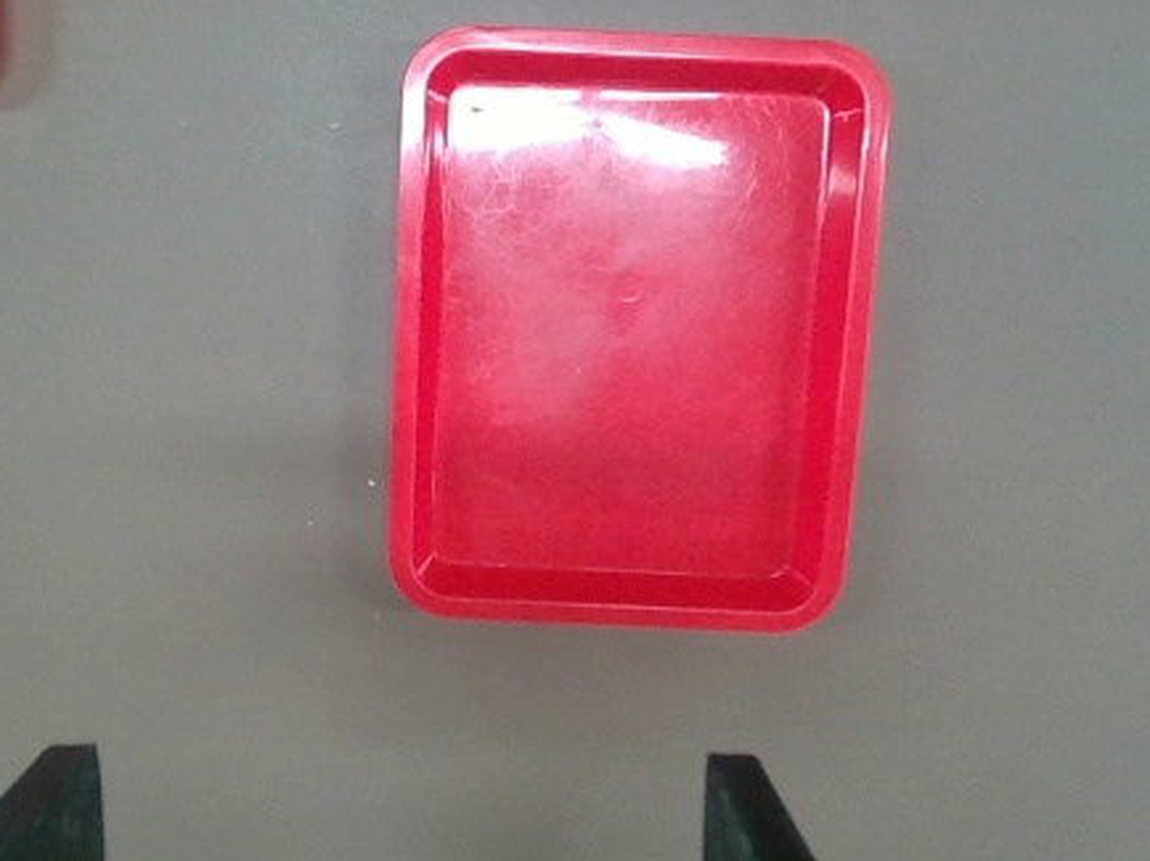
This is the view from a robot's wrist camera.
In this image, is the red tray at pixel (x=642, y=213) narrower than 52 cm? (Y/N)
Y.
Looking at this photo, what's the depth of the red tray at pixel (x=642, y=213)? Give it in centimeters. Just the number.
59.0
